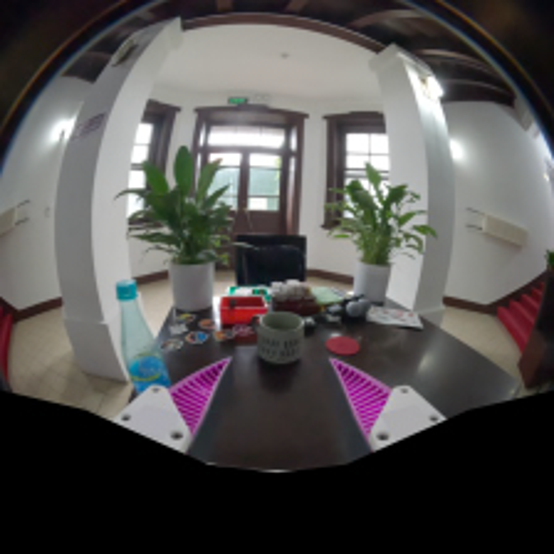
<question>To reach the white pot at (194, 285), does the mug need to go left or right, judging by the image?</question>
<answer>left</answer>
<question>Relative to the leafy green plant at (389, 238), which way is the white pot at (194, 285) in the photo: right or left?</question>
<answer>left</answer>
<question>Toward the mug: does the white pot at (194, 285) go closer to the camera or farther from the camera?</question>
<answer>closer</answer>
